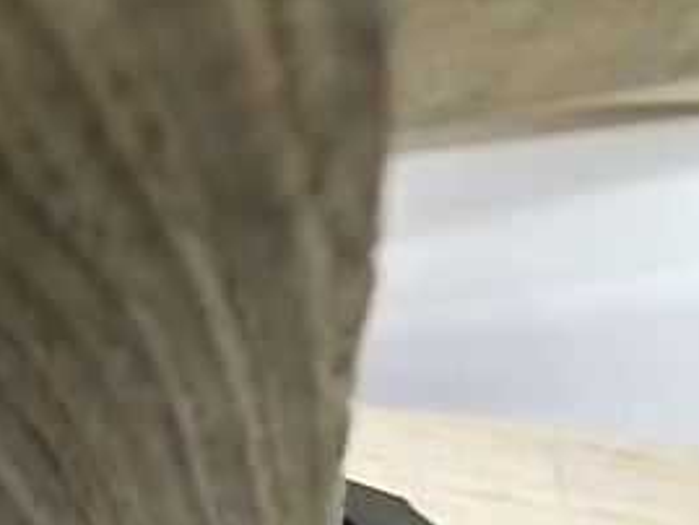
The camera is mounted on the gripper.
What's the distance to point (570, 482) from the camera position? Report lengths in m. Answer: 0.153 m
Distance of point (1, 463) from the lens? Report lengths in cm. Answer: 5.1 cm
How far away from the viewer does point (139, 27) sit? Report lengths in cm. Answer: 4.1 cm
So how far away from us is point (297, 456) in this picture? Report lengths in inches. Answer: 2.2 in
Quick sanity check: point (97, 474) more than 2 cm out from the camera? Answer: Yes
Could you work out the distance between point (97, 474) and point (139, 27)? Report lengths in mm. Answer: 29 mm
